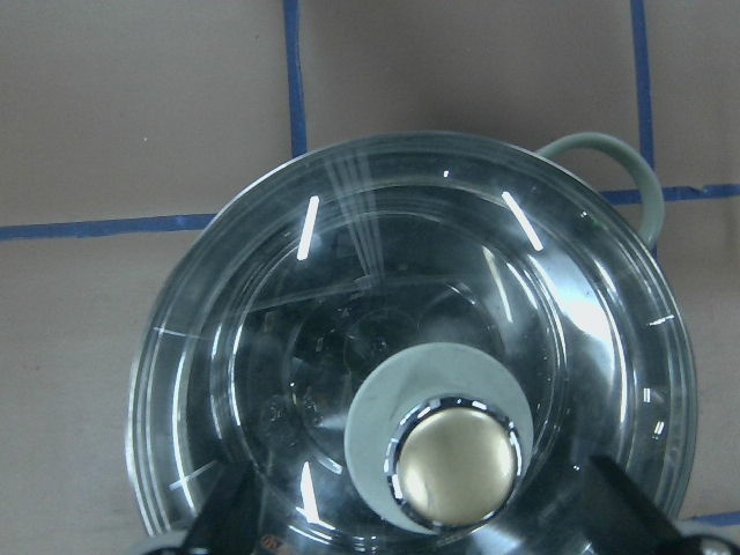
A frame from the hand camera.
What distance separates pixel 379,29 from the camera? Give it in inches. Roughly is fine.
14
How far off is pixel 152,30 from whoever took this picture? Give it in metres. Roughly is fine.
0.34
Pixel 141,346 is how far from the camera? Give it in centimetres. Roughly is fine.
22
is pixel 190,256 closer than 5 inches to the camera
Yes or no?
No
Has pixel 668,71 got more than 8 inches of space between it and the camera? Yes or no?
Yes
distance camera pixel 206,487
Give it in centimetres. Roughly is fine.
23
